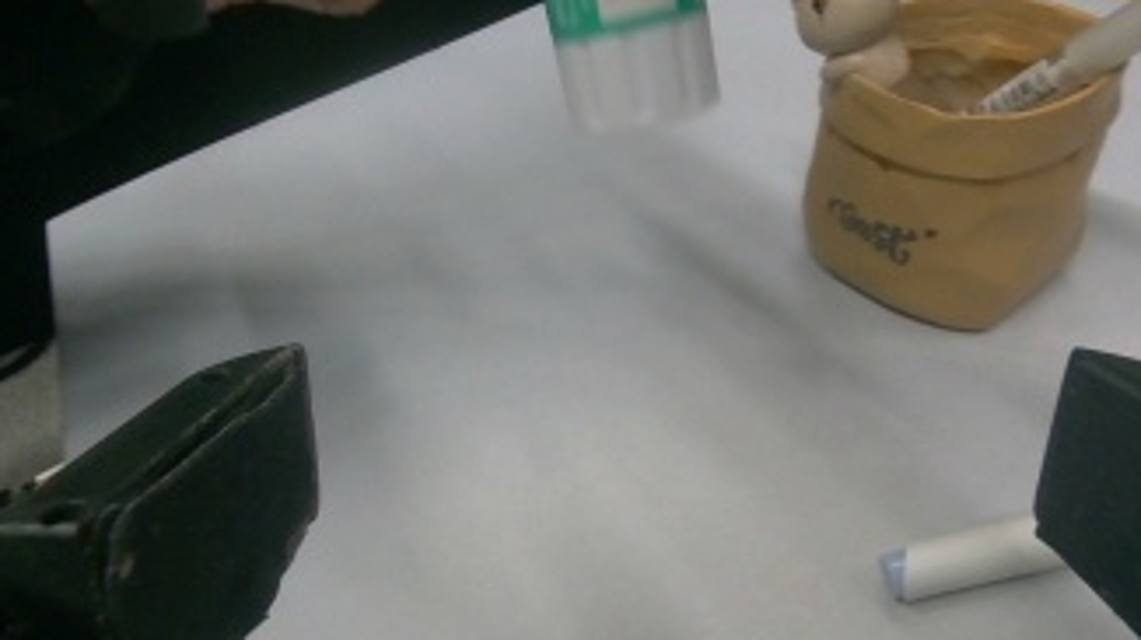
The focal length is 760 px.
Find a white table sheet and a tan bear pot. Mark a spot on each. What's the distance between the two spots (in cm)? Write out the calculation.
White table sheet: pixel (642, 431), depth ≈ 23.6 cm
Tan bear pot: pixel (946, 190), depth ≈ 20.4 cm
Difference in the image plane ≈ 10.6 cm
Depth difference = 23.6 - 20.4 = 3.2 cm
Total distance = √(difference in the image plane² + depth difference²) = √(10.6² + 3.2²) = 11.1 cm
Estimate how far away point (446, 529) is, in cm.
22.4
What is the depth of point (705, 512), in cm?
21.1
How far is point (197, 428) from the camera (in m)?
0.068
